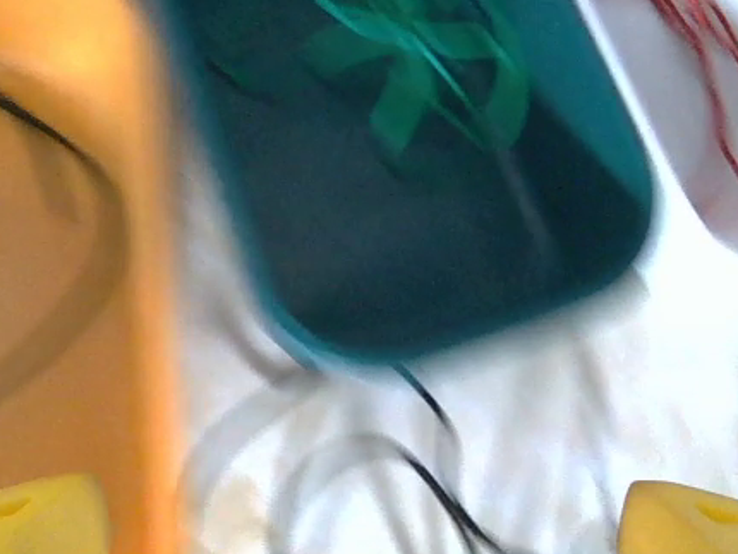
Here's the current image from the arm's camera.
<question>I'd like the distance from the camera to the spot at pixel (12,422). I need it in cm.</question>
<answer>The spot at pixel (12,422) sits about 22.9 centimetres away.</answer>
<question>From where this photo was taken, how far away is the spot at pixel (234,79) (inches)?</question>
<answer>It's 11.4 inches away.</answer>
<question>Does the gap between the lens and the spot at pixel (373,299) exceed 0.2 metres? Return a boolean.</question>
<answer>True</answer>
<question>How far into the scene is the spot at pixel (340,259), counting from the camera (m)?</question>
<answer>I'd say 0.279 metres.</answer>
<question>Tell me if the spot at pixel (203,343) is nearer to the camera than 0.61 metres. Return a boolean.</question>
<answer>True</answer>
